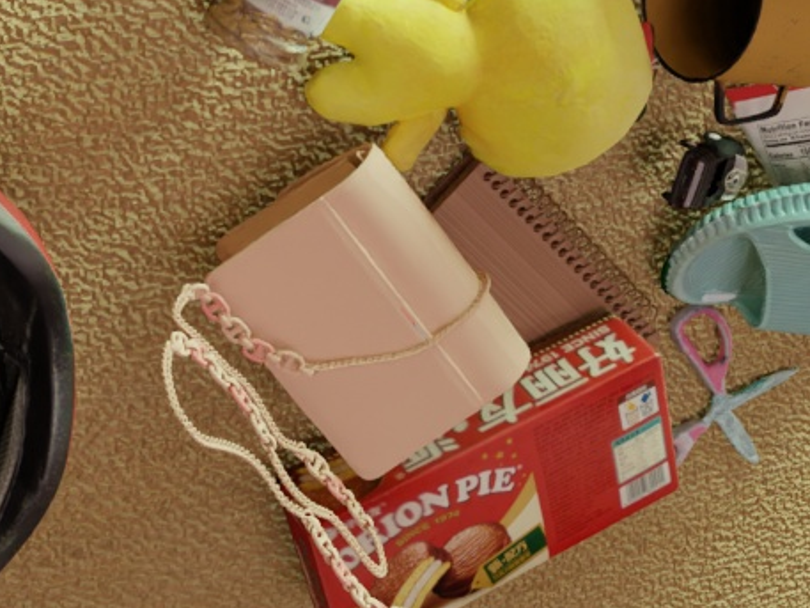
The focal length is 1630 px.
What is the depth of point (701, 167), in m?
0.988
